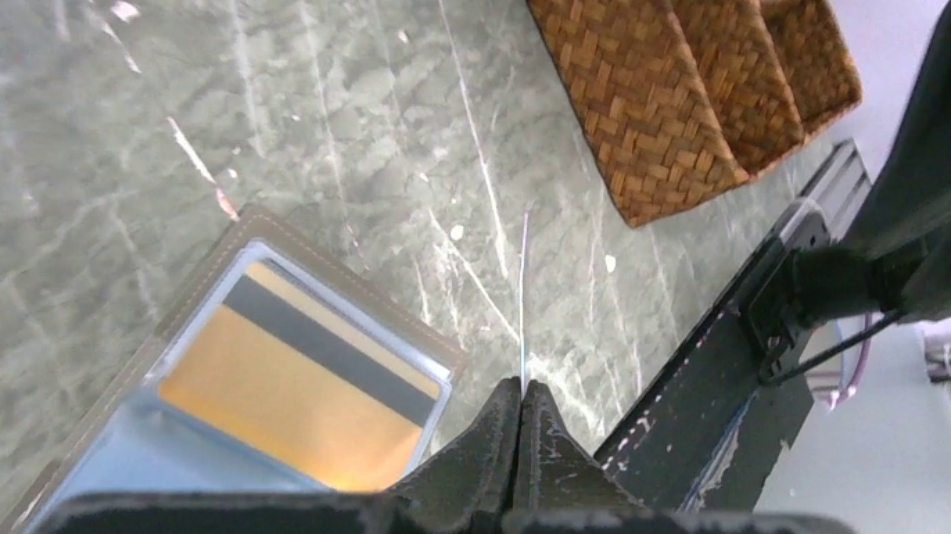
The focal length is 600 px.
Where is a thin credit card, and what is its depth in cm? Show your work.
Position in the image: (282, 377)
Edge pixels: (264, 453), (353, 324)
Apparent span = sqrt((353 - 264)^2 + (453 - 324)^2) = 157 px
Physical span: about 5.4 cm
Depth = focal length * physical span / apparent span = 600 * 5.4 / 157 = 20.6 cm
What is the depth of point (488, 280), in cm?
28.6
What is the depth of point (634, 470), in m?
0.33
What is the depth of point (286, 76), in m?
0.23
